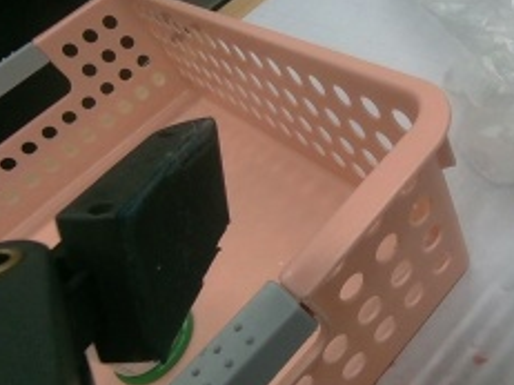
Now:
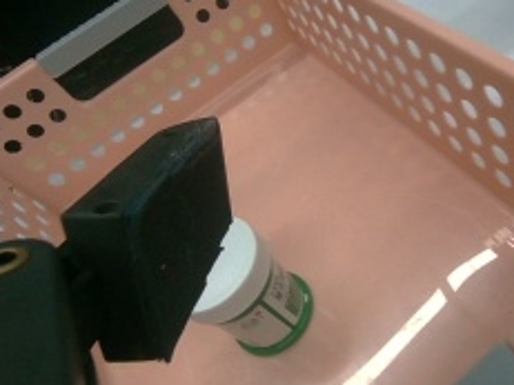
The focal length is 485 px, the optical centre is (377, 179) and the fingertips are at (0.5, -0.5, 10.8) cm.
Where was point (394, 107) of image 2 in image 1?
[286, 136]
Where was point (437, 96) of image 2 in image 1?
[307, 112]
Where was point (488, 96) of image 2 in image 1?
[339, 97]
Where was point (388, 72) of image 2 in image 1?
[268, 100]
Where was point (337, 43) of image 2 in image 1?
[225, 83]
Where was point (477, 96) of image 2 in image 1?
[332, 100]
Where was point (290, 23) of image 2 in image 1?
[181, 70]
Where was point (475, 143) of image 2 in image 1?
[350, 153]
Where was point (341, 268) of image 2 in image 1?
[221, 286]
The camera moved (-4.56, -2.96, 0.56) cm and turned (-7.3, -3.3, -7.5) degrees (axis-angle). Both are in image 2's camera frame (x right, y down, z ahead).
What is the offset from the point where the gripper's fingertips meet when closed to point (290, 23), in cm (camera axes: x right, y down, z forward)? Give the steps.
In image 1: (181, 70)
Lens distortion: small
With the camera's turn undone = (181, 70) rotated by (7.3, 3.3, 7.5) degrees = (226, -18)
Disparity in x = 226 - 290 = -64 px
Pixels from centre = 226 - 377 = -151 px
Depth = (focal length * move right - pixels from centre * move ahead) / disparity = (485 * (-4.56) - (-151) * 0.56) / (-64) = (-2211.6 - (-84.56)) / (-64) = -2127.04 / (-64) = 33.2 cm
Right of the camera = (x - centre x) * depth / focal length = (290 - 377) * 33.2 / 485 = -6.0 cm
Down from the camera = (y - centre y) * depth / focal length = (23 - 179) * 33.2 / 485 = -10.7 cm
From the fingertips = (right, down, depth) - fingertips = (-6.0, -10.7, 33.2) - (0.5, -0.5, 10.8) = (-6.5, -10.2, 22.4) cm
Would the fingertips close on that exact spot? no
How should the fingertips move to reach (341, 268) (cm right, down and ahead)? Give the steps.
In image 1: (221, 286)
Lens distortion: small
With the camera's turn undone = (221, 286) rotated by (7.3, 3.3, 7.5) degrees = (245, 203)
Disparity in x = 245 - 341 = -96 px
Pixels from centre = 245 - 377 = -132 px
Depth = (focal length * move right - pixels from centre * move ahead) / disparity = (485 * (-4.56) - (-132) * 0.56) / (-96) = (-2211.6 - (-73.92)) / (-96) = -2137.68 / (-96) = 22.3 cm
Right of the camera = (x - centre x) * depth / focal length = (341 - 377) * 22.3 / 485 = -1.7 cm
Down from the camera = (y - centre y) * depth / focal length = (268 - 179) * 22.3 / 485 = 4.1 cm
From the fingertips = (right, down, depth) - fingertips = (-1.7, 4.1, 22.3) - (0.5, -0.5, 10.8) = (-2.2, 4.6, 11.5) cm
Would the fingertips close on that exact spot? no
